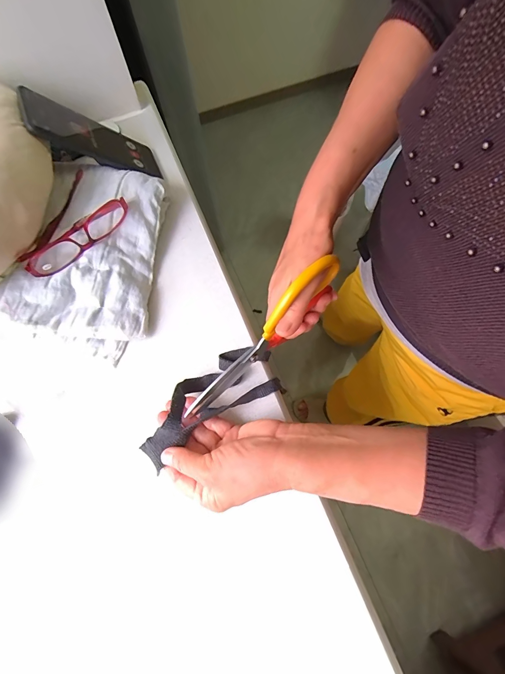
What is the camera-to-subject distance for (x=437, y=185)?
24.4cm

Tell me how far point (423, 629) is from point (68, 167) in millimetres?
1501

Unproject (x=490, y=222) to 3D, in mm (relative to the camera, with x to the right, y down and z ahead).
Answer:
(156, -75, 208)

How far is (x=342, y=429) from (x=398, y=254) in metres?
0.179

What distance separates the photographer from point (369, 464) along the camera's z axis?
0.236 meters

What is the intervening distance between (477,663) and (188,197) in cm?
132.3

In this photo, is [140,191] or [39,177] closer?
[39,177]

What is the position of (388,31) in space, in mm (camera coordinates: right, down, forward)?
(120, -270, 282)

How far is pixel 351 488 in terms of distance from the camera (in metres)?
0.234

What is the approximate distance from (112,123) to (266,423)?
52.4 centimetres

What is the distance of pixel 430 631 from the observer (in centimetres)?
100.4

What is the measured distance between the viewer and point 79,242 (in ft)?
1.209

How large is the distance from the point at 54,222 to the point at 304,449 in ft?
1.212

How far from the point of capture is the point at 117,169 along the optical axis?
407 mm

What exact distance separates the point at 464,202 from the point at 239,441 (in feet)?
0.804

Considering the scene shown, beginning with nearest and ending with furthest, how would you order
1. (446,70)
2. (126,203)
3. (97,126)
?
(446,70) → (126,203) → (97,126)

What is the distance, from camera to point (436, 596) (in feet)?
3.517

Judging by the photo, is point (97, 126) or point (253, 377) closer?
point (253, 377)

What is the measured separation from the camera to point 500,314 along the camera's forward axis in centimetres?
20.2

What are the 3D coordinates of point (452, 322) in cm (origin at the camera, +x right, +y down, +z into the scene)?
(14.9, -1.1, 23.9)

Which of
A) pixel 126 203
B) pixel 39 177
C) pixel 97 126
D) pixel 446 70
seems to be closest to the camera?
pixel 446 70

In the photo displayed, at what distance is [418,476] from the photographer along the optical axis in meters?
0.229
